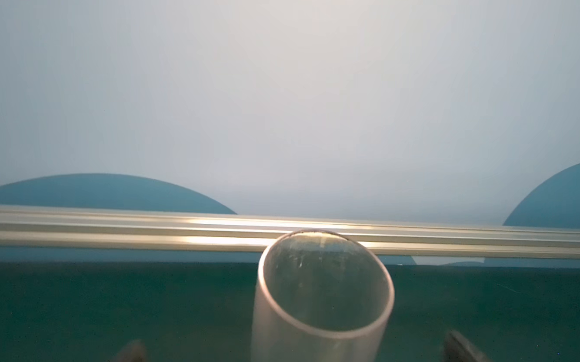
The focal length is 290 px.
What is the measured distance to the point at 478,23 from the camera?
30.4cm

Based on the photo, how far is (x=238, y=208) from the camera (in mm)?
369

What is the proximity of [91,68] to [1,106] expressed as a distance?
98 millimetres

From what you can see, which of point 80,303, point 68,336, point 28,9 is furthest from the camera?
point 80,303

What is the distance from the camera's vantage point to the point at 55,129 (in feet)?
0.99

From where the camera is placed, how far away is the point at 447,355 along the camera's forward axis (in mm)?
87

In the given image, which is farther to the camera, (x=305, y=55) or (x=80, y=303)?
(x=80, y=303)

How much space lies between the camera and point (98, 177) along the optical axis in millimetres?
329

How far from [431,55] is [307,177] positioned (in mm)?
185

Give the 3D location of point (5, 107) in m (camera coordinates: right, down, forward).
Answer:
(-0.279, -0.068, 0.288)

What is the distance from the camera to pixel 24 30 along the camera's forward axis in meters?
0.26

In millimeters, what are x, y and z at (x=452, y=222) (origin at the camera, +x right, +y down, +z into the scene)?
(236, 57, 423)

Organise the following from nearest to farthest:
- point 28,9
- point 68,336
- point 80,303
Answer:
1. point 28,9
2. point 68,336
3. point 80,303

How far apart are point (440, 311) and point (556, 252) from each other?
195mm

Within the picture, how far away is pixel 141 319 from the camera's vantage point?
322 mm

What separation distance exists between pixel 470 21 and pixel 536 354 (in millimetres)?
366

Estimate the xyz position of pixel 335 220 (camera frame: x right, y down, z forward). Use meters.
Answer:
(0.059, 0.049, 0.385)

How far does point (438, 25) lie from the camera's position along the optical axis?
0.985ft

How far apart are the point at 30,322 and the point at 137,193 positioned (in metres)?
0.16

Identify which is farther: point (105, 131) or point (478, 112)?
point (478, 112)

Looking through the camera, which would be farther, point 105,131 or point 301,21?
point 105,131

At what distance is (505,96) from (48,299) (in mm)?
569

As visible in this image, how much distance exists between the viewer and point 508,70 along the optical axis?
330 millimetres
